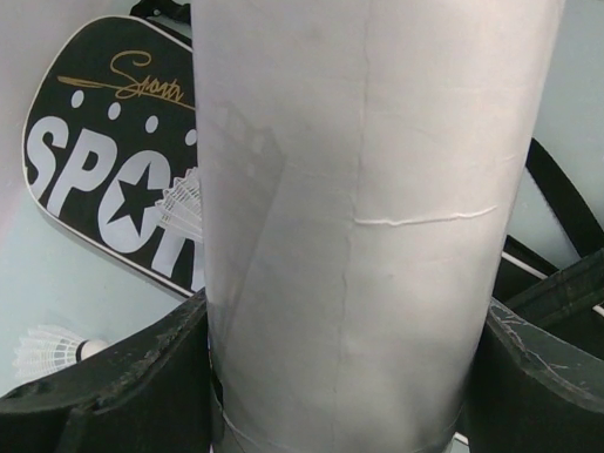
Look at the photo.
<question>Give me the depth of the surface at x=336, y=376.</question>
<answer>8.5 centimetres</answer>
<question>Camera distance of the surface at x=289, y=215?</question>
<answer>7.5 centimetres</answer>
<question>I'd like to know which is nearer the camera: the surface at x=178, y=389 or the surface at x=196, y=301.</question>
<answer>the surface at x=178, y=389</answer>
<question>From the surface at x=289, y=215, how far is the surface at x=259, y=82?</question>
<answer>1.9 centimetres</answer>
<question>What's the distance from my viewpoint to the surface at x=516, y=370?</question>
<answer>8.6 centimetres</answer>
